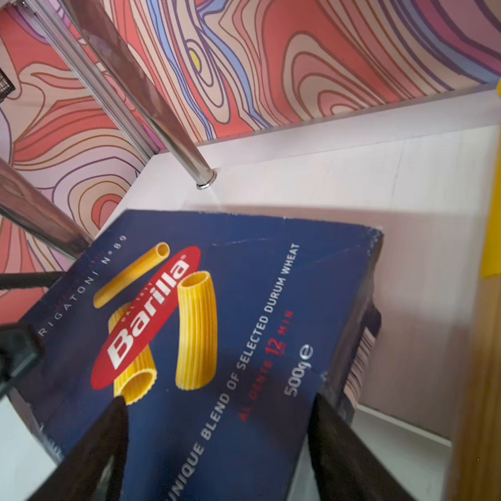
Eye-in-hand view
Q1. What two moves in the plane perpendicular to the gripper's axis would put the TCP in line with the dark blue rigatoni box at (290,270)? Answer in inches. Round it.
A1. Go 1in right and 1in up.

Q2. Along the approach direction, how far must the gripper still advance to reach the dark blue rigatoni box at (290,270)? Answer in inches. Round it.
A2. Something like 2in.

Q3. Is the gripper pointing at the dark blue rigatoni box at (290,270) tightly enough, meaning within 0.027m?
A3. no

